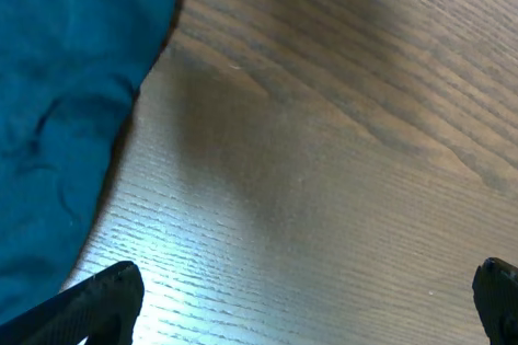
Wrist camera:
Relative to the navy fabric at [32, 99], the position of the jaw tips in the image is lower.
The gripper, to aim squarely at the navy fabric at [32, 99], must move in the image up.
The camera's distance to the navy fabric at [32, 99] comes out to 0.154 metres.
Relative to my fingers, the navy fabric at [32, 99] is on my left.
